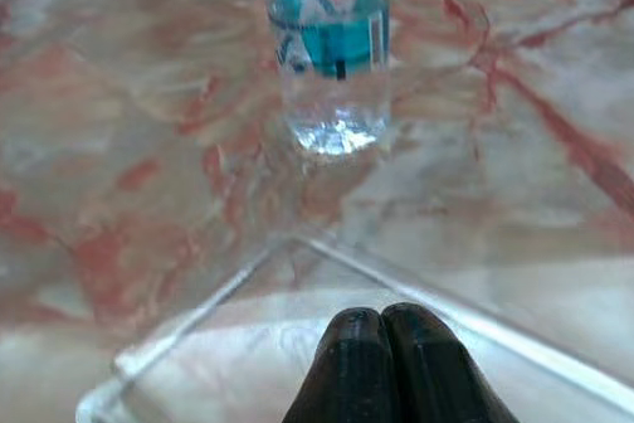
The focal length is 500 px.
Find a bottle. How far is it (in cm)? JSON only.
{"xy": [330, 29], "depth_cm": 19.9}
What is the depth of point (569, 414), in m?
0.149
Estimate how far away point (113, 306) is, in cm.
19.8
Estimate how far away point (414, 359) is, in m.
0.075
